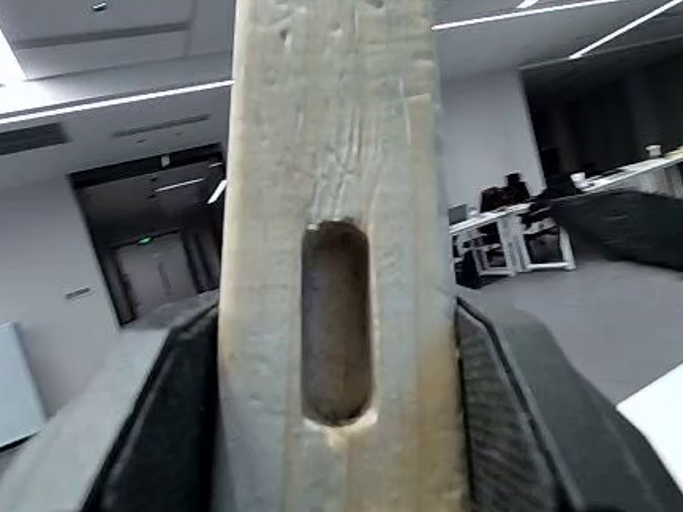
Question: If I drew a straight line from the spot at (380, 7) to the spot at (443, 476), how long would it be? Report lengths in meters.
Answer: 0.083 m.

Question: What's the camera depth reading for the spot at (535, 343)? Report lengths in meters.
Answer: 0.068 m.

Question: Quick one: depth of the spot at (413, 459)? Report lengths in meters.
Answer: 0.072 m.

Question: Let me know the depth of the spot at (301, 282). Report lengths in meters.
Answer: 0.079 m.

Question: For this image, determine the depth of the spot at (237, 470). Report lengths in meters.
Answer: 0.070 m.

